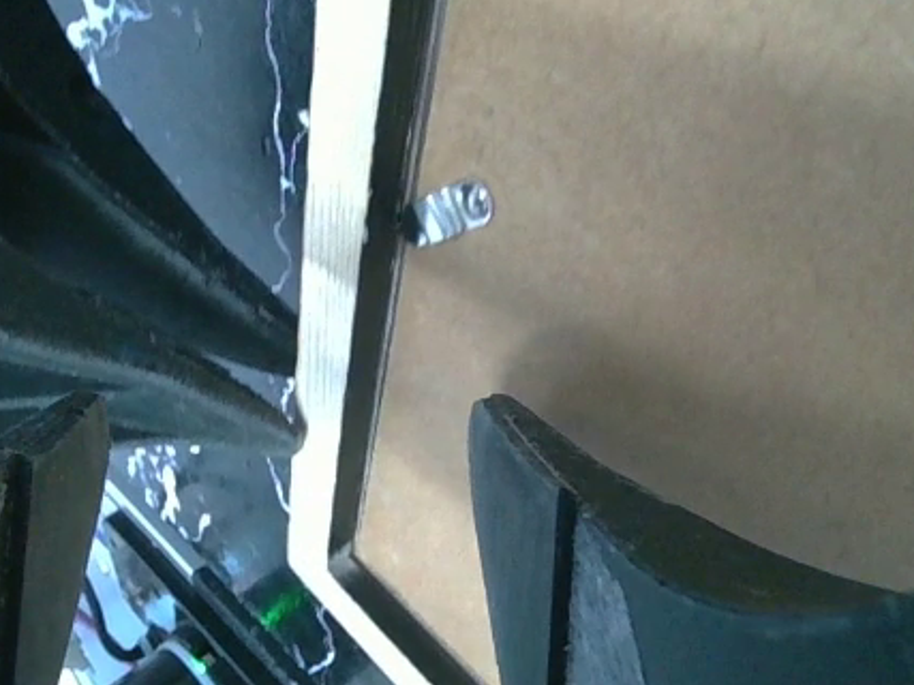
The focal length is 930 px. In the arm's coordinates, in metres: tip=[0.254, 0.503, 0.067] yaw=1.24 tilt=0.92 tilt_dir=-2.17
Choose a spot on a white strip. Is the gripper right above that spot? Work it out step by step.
White strip: pixel (352, 39)
Where the gripper would land: (429, 334)
Error right in the image ≈ -0.010 m
Error up in the image ≈ 0.054 m
Image right, in the arm's axes = (cos(yaw), sin(yaw)) = (cos(1.24), sin(1.24)) = (0.325, 0.946)
Image up, in the arm's axes = (-sin(yaw), cos(yaw)) = (-0.946, 0.325)
Move = error right × image right + error up × image up = -0.010 × (0.325, 0.946) + 0.054 × (-0.946, 0.325) = (-0.054, 0.008) m
New position = tip + move = (0.254, 0.503) + (-0.054, 0.008) = (0.200, 0.511) m
Length of the move = √((-0.054)² + 0.008²) = 0.055 m
Lined up (within 0.02 m)? 0.055 ≥ 0.02, so no
